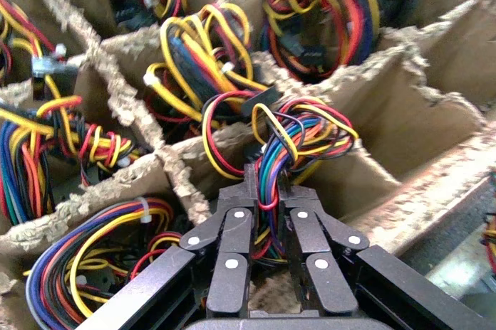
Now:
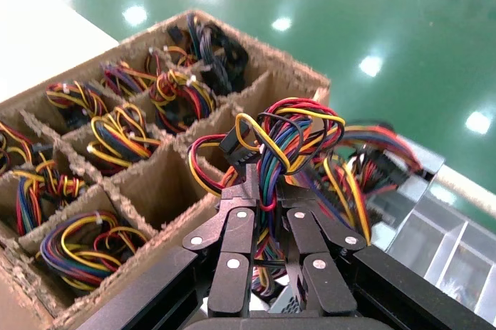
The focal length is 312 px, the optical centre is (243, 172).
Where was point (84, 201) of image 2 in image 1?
[125, 183]
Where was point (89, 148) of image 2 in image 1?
[148, 77]
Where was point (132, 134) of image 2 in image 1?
[230, 65]
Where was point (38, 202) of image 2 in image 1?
[41, 170]
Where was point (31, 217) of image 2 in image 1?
[23, 202]
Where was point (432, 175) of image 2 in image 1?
out of view
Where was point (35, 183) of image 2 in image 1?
[36, 137]
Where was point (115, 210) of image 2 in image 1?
[174, 196]
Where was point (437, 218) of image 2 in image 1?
out of view
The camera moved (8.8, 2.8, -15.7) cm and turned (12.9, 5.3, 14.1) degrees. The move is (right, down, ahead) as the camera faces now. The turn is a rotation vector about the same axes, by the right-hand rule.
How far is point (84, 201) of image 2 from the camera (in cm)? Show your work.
In image 1: (125, 183)
Lens distortion: small
Without the rotation = (125, 183) rotated by (-12.9, -5.3, -14.1) degrees = (100, 292)
Parallax in y = 292 - 201 = 91 px
Pixels from centre = 292 - 172 = 120 px
Depth = (focal length * move down - pixels from centre * move ahead) / parallax = (312 * 2.8 - 120 * (-15.7)) / 91 = (873.6 - (-1884)) / 91 = 2757.6 / 91 = 30.3 cm
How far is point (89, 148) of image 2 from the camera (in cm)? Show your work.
In image 1: (148, 77)
Lens distortion: small
Without the rotation = (148, 77) rotated by (-12.9, -5.3, -14.1) degrees = (107, 177)
Parallax in y = 177 - 148 = 29 px
Pixels from centre = 177 - 172 = 5 px
Depth = (focal length * move down - pixels from centre * move ahead) / parallax = (312 * 2.8 - 5 * (-15.7)) / 29 = (873.6 - (-78.5)) / 29 = 952.1 / 29 = 32.8 cm
